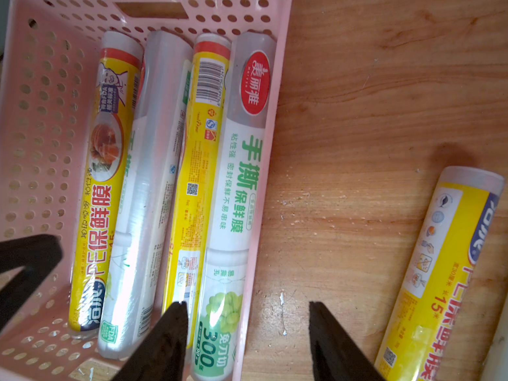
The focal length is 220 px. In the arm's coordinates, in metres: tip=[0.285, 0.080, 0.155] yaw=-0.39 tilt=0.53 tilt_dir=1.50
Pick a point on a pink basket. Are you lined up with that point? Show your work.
Pink basket: pixel (34, 358)
Spot straight below the gripper: (278, 247)
Offset right in the picture ≈ -0.231 m
Offset up in the picture ≈ -0.097 m
Picture right, in the arm's axes = (cos(yaw), sin(yaw)) = (cos(-0.39), sin(-0.39)) = (0.925, -0.380)
Picture up, in the arm's axes = (-sin(yaw), cos(yaw)) = (0.380, 0.925)
Move = offset right * picture right + offset up * picture up = -0.231 * (0.925, -0.380) + (-0.097) * (0.380, 0.925) = (-0.251, -0.002) m
Target = tip + move = (0.285, 0.080) + (-0.251, -0.002) = (0.034, 0.078) m
Distance to move = sqrt((-0.251)^2 + (-0.002)^2) = 0.251 m
Lined up (within 0.02 m)? 0.251 >= 0.02, so no
